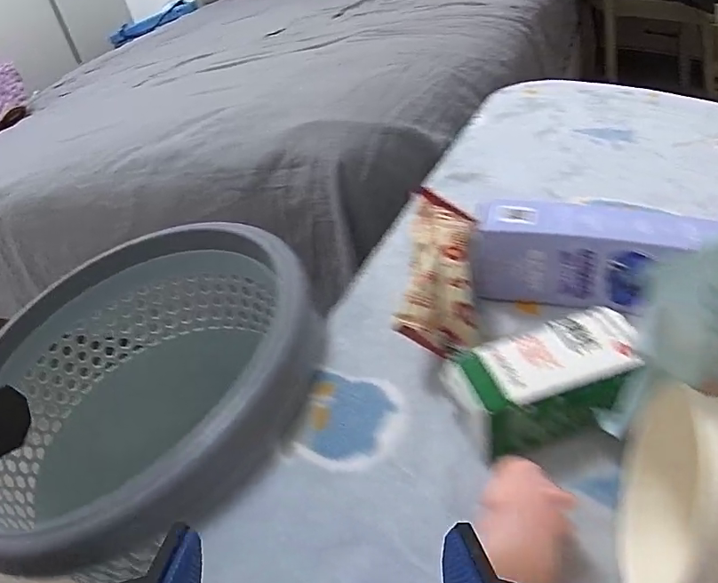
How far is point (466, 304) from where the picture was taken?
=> 25.1 centimeters.
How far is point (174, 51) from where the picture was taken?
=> 127.8 centimeters.
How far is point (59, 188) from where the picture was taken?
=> 63.7 centimeters.
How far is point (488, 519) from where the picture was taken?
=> 16.3 centimeters.
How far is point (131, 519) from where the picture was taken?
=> 19.7 centimeters.
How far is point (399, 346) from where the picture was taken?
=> 27.3 centimeters.
